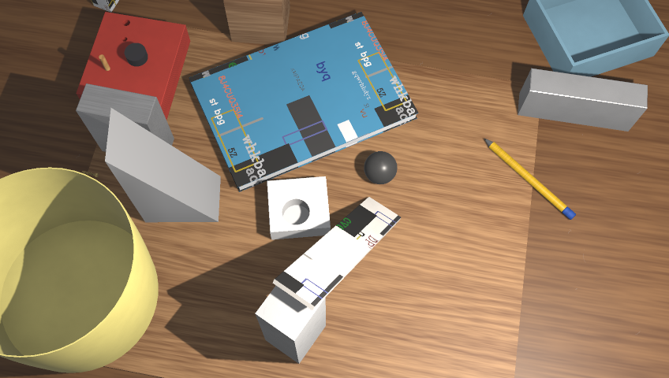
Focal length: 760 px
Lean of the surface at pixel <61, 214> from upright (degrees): 4
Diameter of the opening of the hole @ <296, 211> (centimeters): 3
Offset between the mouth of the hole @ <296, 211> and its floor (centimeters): 2
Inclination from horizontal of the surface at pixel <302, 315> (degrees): 0
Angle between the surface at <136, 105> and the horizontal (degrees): 0
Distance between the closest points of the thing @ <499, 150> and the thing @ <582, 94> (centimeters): 5
